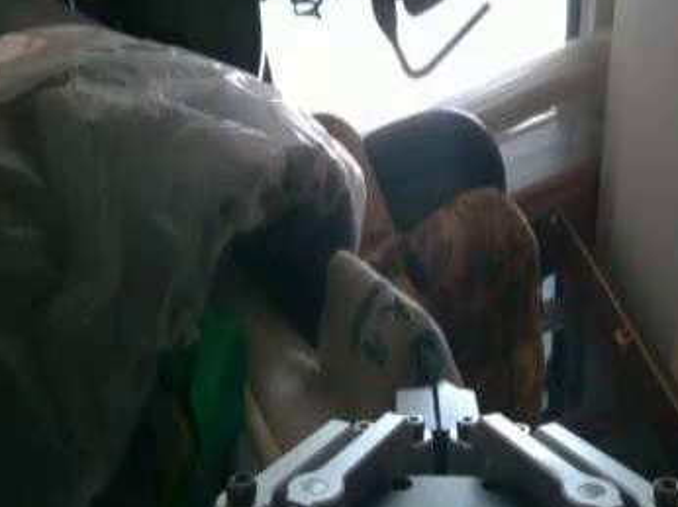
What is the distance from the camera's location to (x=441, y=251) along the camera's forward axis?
3.718 ft

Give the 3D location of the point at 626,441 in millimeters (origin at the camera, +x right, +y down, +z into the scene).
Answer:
(1403, 687, 3017)

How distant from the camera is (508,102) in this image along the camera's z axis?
134.30 inches

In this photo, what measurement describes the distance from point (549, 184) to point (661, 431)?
4.080ft

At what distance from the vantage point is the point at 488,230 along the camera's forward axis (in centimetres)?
116.0

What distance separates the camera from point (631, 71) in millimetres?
3058

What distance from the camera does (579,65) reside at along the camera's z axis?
3392 millimetres

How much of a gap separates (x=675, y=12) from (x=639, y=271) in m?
1.236

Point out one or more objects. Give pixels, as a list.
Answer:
- pale scrap (375,329)

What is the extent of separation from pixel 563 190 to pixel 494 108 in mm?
660

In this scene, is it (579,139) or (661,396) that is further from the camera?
(579,139)

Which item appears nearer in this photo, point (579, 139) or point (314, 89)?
point (314, 89)

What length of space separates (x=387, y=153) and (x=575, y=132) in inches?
110.81

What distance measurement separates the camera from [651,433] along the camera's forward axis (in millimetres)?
2919

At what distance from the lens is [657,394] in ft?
9.468

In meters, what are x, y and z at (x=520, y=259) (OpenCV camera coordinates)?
(0.346, 0.007, 1.184)

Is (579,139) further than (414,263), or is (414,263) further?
(579,139)

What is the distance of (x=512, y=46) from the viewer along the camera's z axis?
350.6 cm
